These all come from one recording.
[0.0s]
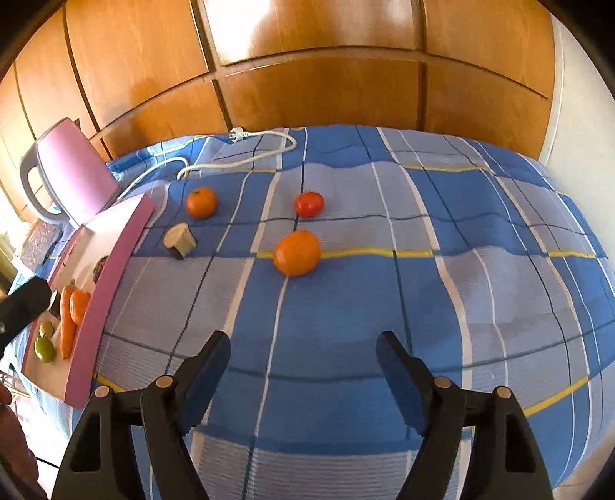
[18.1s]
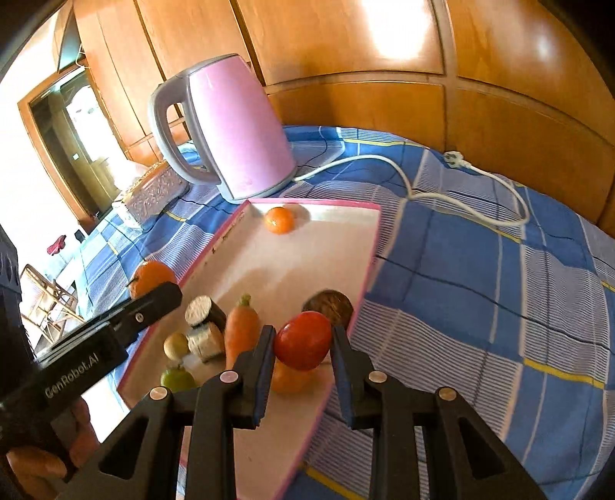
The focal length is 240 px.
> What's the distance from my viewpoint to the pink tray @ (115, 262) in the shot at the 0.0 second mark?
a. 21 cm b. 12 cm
a
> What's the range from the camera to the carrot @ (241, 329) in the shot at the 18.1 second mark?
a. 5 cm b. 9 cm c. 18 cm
c
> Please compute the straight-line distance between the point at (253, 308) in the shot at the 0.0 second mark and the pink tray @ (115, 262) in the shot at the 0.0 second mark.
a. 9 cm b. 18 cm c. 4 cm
b
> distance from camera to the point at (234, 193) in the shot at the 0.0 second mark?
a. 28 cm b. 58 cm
a
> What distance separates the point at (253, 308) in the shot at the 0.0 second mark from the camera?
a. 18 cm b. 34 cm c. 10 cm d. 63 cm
a
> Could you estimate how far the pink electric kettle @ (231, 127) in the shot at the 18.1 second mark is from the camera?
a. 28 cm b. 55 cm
a
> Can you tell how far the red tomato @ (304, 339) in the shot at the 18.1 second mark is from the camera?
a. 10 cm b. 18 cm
a
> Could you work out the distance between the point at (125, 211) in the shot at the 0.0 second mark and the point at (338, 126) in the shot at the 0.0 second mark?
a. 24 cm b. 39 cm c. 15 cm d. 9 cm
b
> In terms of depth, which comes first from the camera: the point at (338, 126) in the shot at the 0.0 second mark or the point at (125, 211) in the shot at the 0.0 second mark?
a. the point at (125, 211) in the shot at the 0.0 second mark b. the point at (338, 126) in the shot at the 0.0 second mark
a
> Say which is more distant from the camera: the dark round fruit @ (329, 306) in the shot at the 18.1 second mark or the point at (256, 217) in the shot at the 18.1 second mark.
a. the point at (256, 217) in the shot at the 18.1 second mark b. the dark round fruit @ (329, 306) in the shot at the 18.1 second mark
a
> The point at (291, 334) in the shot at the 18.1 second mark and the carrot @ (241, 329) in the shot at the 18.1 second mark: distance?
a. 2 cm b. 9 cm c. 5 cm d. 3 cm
b
